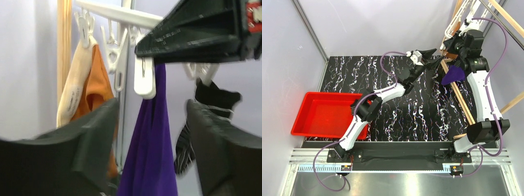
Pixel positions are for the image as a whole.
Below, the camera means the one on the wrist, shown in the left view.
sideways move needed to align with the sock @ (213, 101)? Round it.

Roughly 7 centimeters right for the sock @ (213, 101).

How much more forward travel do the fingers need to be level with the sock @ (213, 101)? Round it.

About 4 centimeters, forward only.

